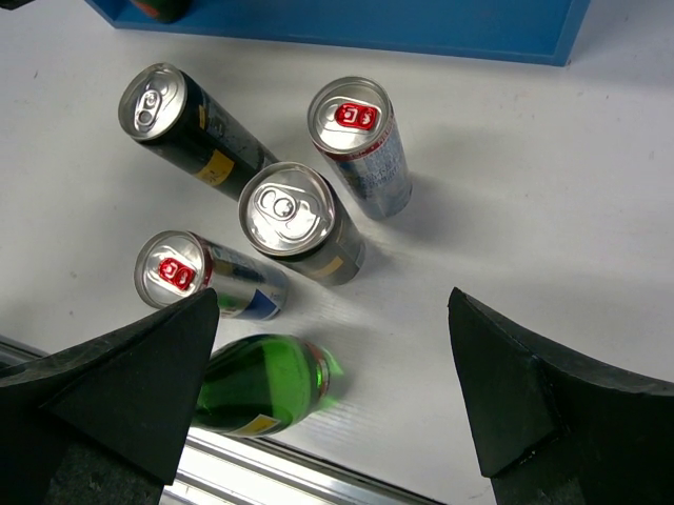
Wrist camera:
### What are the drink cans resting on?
A white surface

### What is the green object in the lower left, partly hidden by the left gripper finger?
A green bottle

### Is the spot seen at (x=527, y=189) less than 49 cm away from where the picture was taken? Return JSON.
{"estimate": true}

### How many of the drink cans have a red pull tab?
Two of the cans have a red pull tab.

